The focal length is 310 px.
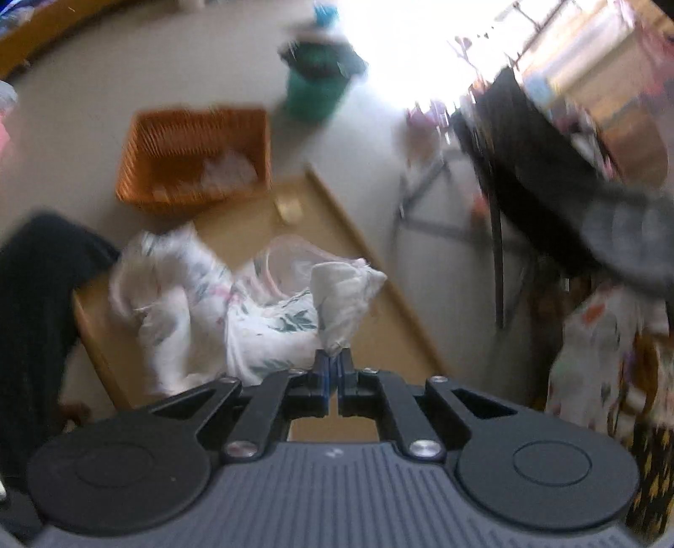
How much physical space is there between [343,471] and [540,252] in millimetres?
850

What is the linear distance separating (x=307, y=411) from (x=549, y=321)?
130.7cm

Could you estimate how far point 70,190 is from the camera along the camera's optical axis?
73.6 centimetres

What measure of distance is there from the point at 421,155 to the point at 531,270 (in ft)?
2.199

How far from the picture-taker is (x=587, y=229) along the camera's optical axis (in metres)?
0.707

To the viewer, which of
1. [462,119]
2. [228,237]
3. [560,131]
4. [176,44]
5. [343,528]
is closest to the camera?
[343,528]

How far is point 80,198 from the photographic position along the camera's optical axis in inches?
29.27

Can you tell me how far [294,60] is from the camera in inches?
30.35

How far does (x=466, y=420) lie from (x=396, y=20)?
227.2 cm

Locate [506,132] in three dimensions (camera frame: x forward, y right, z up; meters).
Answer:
(0.818, 0.567, 0.487)

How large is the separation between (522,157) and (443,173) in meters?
0.334

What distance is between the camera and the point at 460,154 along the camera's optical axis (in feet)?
3.777

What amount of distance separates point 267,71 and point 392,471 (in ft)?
4.567

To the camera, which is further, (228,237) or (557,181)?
(557,181)

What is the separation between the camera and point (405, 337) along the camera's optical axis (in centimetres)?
39.8

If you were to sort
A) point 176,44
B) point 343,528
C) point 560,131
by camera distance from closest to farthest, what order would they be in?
point 343,528 < point 560,131 < point 176,44

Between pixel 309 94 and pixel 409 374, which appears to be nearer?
pixel 409 374

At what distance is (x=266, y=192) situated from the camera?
0.391 m

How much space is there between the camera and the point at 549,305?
1009mm

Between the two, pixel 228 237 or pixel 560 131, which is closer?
pixel 228 237

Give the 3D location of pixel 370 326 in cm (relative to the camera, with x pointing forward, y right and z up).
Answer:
(38.7, 4.8, -5.5)

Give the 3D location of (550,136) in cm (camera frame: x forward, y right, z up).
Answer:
(76.9, 72.4, 48.2)

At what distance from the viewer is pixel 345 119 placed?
106.1cm
